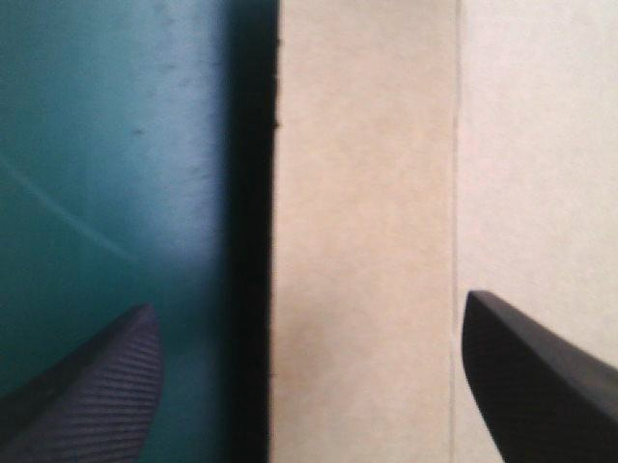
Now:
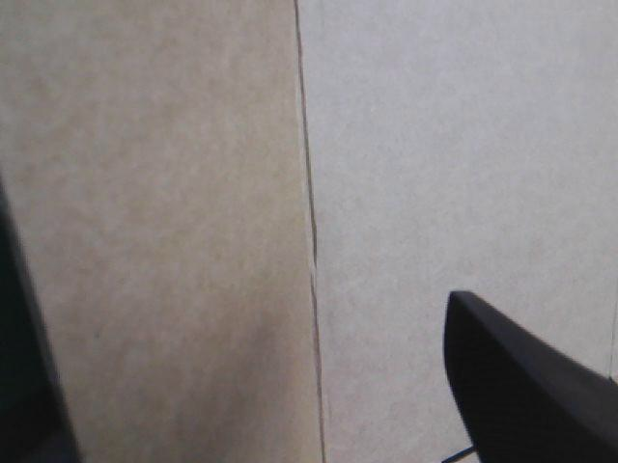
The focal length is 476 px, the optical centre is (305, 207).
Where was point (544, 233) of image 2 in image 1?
out of view
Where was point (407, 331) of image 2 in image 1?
hidden
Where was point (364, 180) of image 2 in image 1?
[495, 267]
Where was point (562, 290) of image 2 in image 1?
out of view
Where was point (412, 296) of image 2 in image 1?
hidden
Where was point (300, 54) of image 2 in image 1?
[453, 171]
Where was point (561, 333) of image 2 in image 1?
out of view
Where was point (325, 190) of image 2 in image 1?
[466, 272]
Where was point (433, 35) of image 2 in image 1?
[544, 162]
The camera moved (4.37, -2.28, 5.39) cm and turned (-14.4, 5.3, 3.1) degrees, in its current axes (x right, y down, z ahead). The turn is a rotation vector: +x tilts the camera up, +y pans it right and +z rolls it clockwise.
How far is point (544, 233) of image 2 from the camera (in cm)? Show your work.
Match in image 1: out of view, so can't triangulate
Estimated depth: about 21.9 cm
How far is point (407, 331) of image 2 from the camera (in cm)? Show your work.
Match in image 1: hidden, so can't triangulate
Estimated depth: about 19.3 cm
